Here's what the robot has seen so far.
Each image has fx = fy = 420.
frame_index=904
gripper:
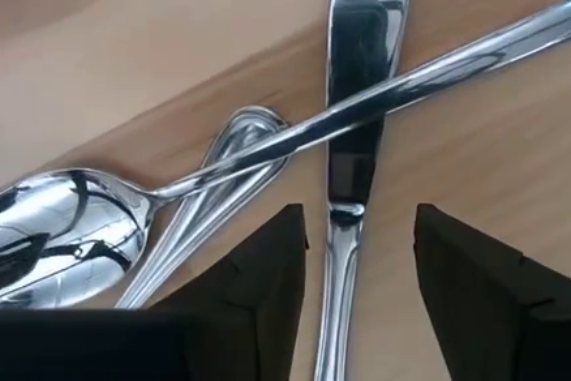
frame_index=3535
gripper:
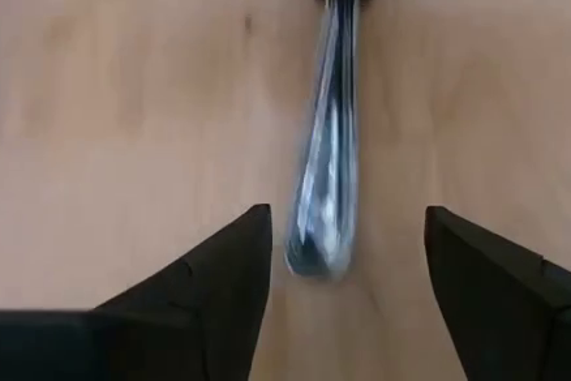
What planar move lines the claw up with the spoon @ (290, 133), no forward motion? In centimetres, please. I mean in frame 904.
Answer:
2 cm to the left, then 2 cm up
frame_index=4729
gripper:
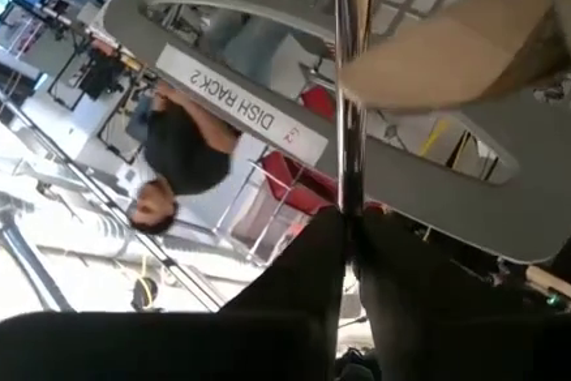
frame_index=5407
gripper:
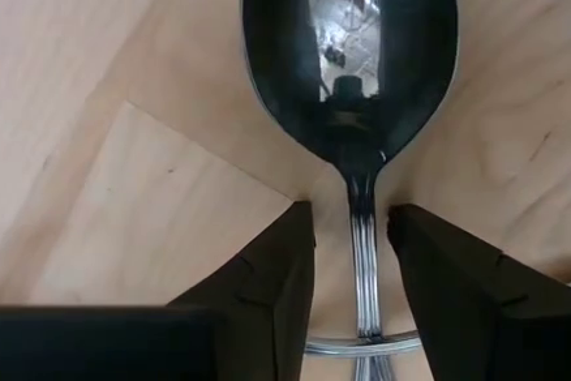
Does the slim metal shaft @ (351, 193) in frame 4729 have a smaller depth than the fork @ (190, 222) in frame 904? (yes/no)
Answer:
yes
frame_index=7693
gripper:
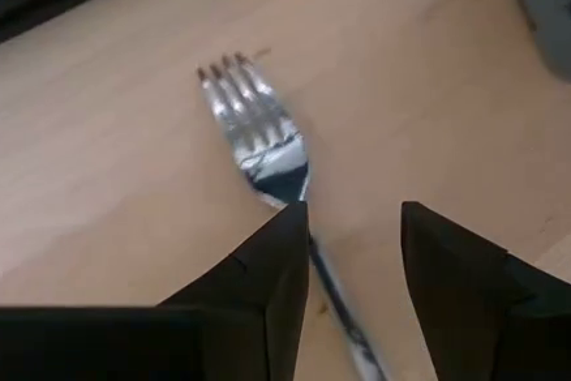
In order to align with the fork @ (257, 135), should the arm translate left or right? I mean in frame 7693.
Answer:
left
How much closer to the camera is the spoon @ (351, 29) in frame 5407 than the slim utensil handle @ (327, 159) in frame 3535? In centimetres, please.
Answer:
4 cm
